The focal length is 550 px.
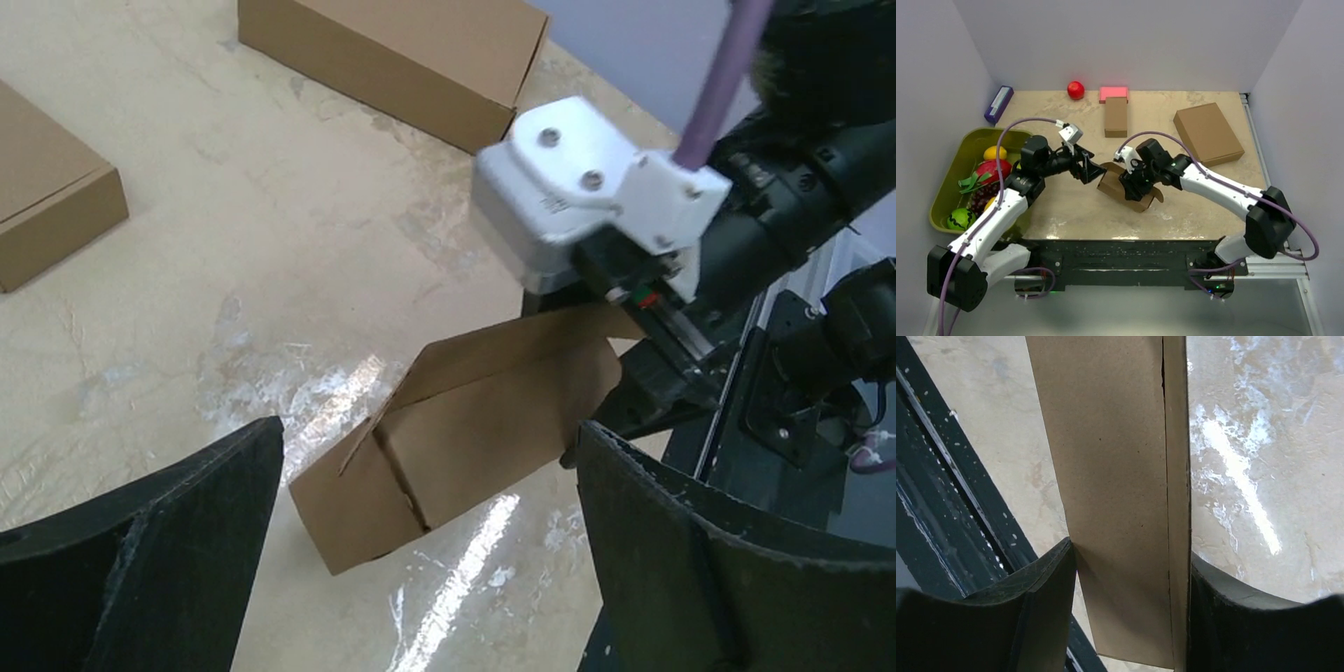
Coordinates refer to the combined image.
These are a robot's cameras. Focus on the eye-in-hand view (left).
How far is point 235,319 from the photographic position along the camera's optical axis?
1.239 feet

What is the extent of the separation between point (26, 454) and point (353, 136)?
0.346m

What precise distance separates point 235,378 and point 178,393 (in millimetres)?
35

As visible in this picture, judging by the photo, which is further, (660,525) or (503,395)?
(503,395)

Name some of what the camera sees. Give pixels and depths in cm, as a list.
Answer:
- box (462, 434): 23.3 cm

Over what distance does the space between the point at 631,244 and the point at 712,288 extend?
0.069 meters

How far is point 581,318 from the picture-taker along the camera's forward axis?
256 mm

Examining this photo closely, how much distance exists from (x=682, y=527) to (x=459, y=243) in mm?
412

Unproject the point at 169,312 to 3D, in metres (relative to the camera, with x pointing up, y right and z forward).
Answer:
(0.019, -0.193, 0.365)

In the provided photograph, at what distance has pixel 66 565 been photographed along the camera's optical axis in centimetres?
6.5

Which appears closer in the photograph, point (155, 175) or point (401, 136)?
point (155, 175)

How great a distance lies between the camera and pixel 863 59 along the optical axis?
14.2cm

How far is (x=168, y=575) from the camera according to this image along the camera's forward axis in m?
0.088

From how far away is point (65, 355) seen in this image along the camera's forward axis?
33.1cm

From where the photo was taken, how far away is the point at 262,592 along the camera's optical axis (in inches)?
12.19

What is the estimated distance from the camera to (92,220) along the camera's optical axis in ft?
1.163

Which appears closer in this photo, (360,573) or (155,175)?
(360,573)

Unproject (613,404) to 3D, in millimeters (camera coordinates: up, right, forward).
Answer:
(-26, 66, 228)
